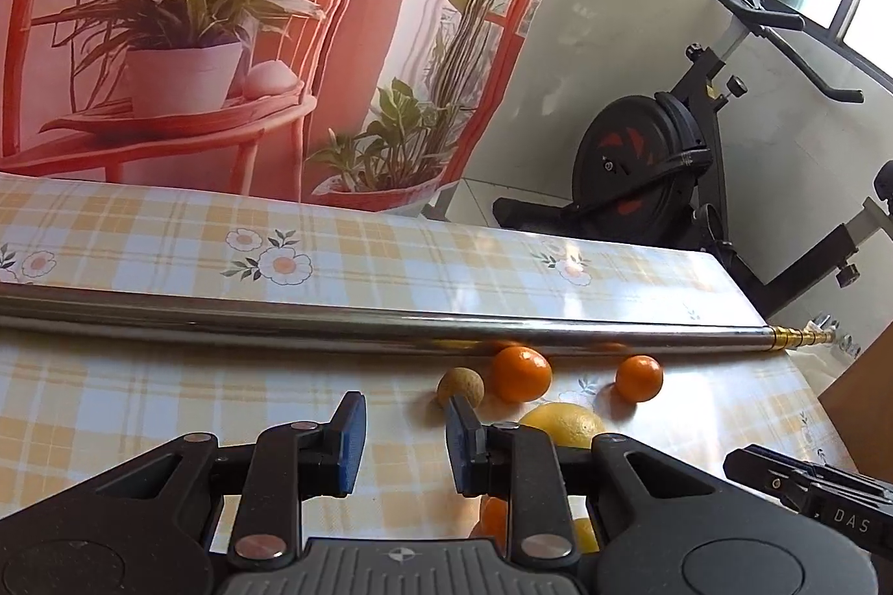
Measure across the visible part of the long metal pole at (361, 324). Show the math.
True size ≈ 2.6 cm
Edges: (360, 352), (363, 308)
Size in pixels = √((363 − 360)² + (352 − 308)²) = 44 px
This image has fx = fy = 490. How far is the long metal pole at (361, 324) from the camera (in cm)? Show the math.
Depth = focal length × true size / size in pixels = 490 × 2.6 / 44 = 29.0 cm
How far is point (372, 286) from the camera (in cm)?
35.3
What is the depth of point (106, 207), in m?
0.330
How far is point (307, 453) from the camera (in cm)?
10.0
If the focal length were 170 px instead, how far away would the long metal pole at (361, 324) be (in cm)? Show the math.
Depth = focal length × true size / size in pixels = 170 × 2.6 / 44 = 10.0 cm
